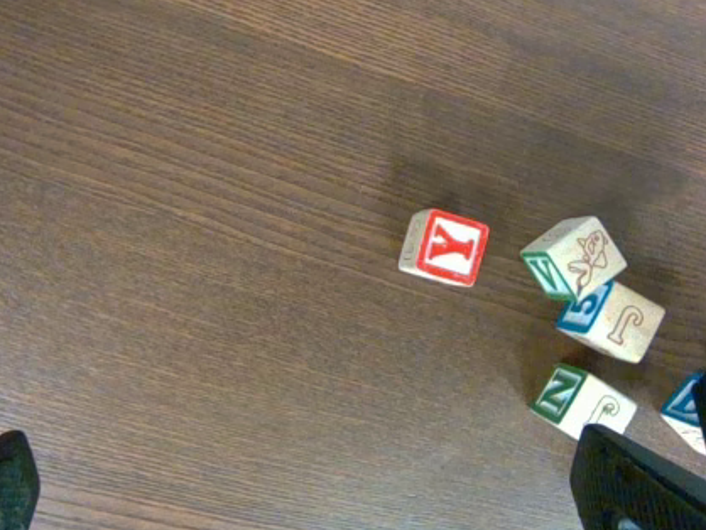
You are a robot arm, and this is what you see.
From the end effector fingertips to the red-marked cube at pixel column 445, row 247 it is 177 millimeters.
